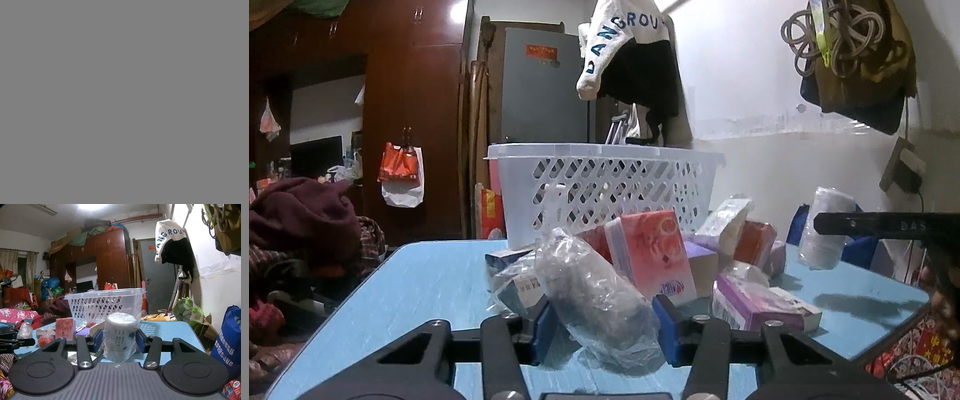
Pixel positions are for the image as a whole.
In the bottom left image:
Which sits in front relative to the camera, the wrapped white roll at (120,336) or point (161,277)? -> The wrapped white roll at (120,336)
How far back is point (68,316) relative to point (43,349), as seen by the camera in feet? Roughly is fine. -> Around 3 feet
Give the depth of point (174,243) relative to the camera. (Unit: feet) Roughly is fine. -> Around 3 feet
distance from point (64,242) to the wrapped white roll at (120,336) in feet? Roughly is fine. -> Around 13 feet
